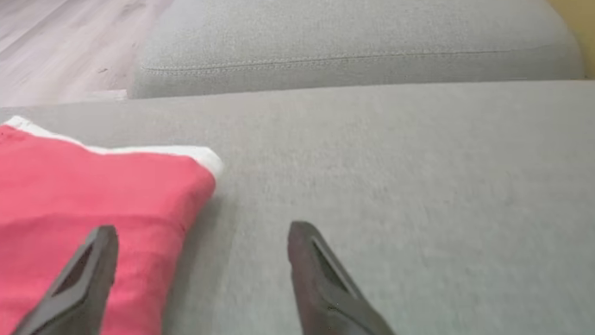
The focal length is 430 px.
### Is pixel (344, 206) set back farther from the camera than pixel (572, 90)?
No.

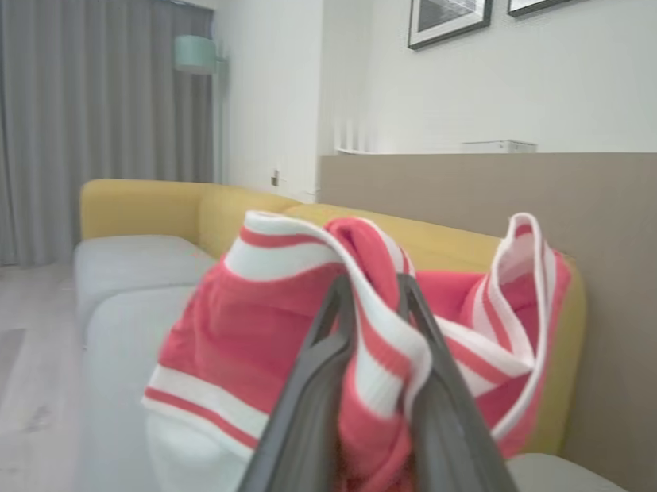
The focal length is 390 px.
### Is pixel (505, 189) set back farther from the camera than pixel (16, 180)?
No.

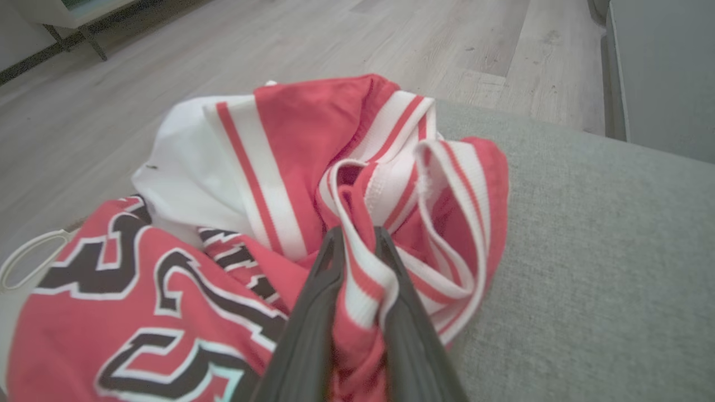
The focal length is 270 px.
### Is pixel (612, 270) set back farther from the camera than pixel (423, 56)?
No.

